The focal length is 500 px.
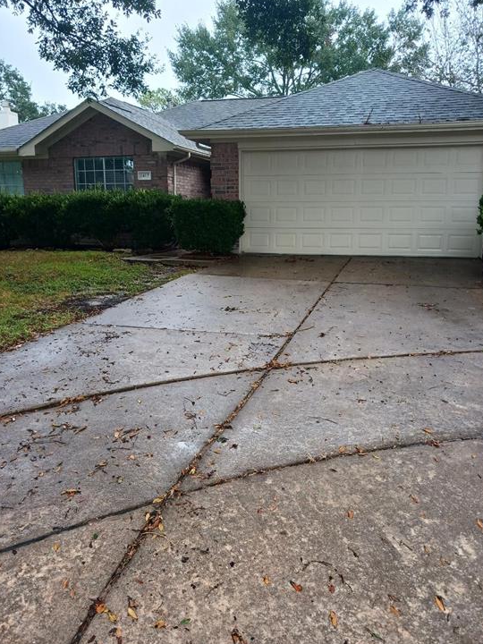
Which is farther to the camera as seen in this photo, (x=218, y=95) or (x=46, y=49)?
(x=218, y=95)

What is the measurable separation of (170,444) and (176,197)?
346 inches

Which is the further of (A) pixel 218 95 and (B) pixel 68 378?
(A) pixel 218 95

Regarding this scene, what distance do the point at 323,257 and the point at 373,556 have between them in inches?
350

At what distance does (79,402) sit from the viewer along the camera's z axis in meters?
3.41

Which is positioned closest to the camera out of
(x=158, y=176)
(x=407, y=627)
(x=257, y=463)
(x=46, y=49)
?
(x=407, y=627)

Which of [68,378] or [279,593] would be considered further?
[68,378]

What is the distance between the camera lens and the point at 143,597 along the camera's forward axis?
1724mm

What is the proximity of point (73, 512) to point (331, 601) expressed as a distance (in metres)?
1.16

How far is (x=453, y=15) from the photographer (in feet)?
80.6

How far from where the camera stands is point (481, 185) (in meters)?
9.78

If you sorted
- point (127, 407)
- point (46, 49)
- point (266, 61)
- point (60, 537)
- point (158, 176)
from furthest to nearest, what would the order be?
point (266, 61), point (158, 176), point (46, 49), point (127, 407), point (60, 537)

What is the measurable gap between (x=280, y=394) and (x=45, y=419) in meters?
1.56

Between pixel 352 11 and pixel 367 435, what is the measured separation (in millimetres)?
33991

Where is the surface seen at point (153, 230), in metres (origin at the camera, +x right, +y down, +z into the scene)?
(-1.97, -2.04, 11.24)

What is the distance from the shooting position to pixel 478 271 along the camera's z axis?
8.78 m

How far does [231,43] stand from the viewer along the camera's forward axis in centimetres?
3186

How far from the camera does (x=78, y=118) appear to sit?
1450cm

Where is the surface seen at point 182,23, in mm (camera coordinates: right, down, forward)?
(-3854, -19320, 32706)

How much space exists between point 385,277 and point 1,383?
242 inches

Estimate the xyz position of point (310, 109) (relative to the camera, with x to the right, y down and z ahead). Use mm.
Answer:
(1509, -4624, 11002)

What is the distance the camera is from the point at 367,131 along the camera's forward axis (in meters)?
9.76

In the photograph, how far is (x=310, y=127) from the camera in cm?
995
